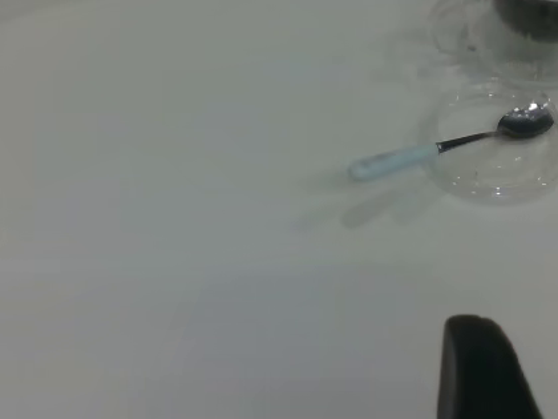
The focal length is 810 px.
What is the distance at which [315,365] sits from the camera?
1.359 ft

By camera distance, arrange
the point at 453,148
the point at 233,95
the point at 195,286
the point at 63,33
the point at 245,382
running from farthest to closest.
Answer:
1. the point at 63,33
2. the point at 233,95
3. the point at 453,148
4. the point at 195,286
5. the point at 245,382

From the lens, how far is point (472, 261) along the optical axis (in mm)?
443

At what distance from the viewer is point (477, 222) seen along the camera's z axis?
458 mm

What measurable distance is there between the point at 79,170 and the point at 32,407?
0.155 m

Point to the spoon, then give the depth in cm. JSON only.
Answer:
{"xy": [437, 149], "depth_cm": 48.8}

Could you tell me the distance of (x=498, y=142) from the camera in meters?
0.491

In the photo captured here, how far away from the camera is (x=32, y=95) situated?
556 millimetres

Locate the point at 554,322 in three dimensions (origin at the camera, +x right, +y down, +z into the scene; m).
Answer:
(0.141, 0.058, 0.416)

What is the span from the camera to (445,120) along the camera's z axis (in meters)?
0.507

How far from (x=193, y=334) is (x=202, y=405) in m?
0.040

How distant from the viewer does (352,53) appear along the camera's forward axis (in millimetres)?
551

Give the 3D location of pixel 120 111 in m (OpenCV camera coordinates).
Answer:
(-0.105, -0.065, 0.539)

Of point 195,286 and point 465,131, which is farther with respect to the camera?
point 465,131

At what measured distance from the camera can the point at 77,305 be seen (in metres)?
0.450

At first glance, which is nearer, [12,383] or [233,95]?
[12,383]

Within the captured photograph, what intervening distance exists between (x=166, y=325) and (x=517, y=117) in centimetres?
24.5

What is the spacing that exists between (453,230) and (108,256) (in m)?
0.196
